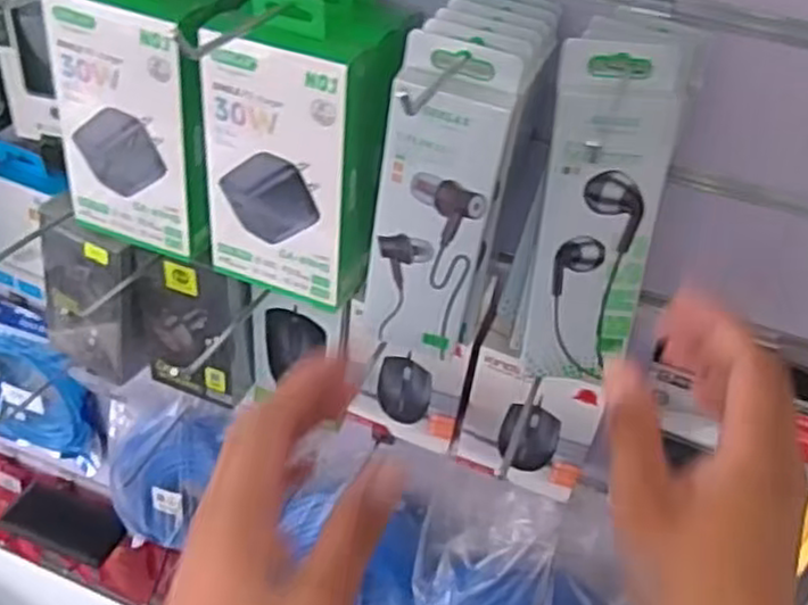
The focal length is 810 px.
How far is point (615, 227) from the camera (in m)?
0.442
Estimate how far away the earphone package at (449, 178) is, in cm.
44.9
